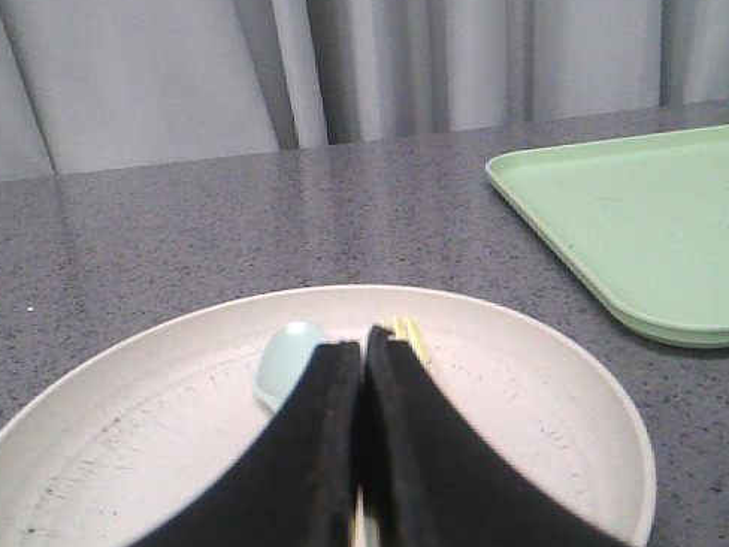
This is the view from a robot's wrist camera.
- How do the spot at (263, 375) and the spot at (299, 538) compare, which is closer to the camera?
- The spot at (299, 538) is nearer.
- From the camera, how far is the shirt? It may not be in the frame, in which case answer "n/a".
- n/a
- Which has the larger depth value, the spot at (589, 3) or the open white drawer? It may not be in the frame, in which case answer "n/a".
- n/a
- Of the two, the spot at (436, 478) and the pale blue spoon, which one is farther back? It may not be in the frame, in which case answer "n/a".
- The pale blue spoon.
- Please compare the spot at (444, 325) and the spot at (480, 447) and say which is nearer to the camera.
- The spot at (480, 447) is closest.
- Give a pixel on a plate, and its distance along the optical axis in mm. It may not be in the frame, in which case answer "n/a".
- (547, 410), 257 millimetres
